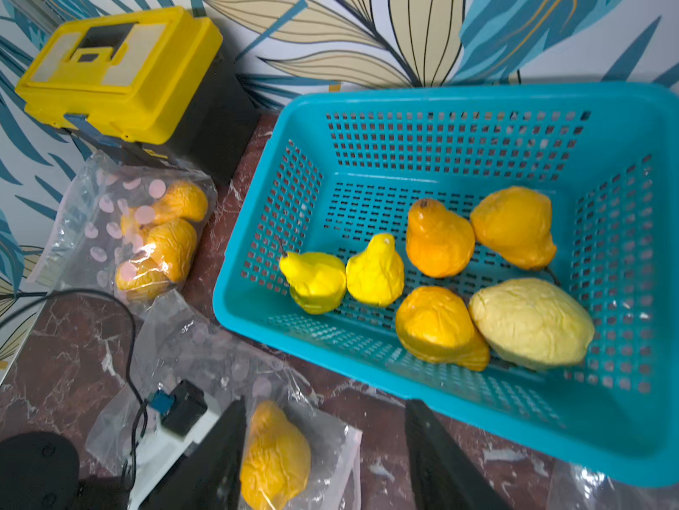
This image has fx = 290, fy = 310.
Question: Could you estimate how far the orange-yellow pear at pixel column 274, row 454 is from the fingertips of the gripper? Tell me briefly.
Answer: 22.6 cm.

Question: Sideways distance, fingertips to the teal basket at pixel column 497, row 419? Tell me briefly.
Answer: About 11.2 cm to the right, I think.

Question: Along the approach axis, how far is the teal basket at pixel column 497, row 419 ahead of the jaws? Tell me briefly.
Answer: I'd say 5.9 cm.

Question: From the end effector's own viewpoint, up or down to point at the teal basket at pixel column 497, row 419? Tell me briefly.
Answer: Should be down.

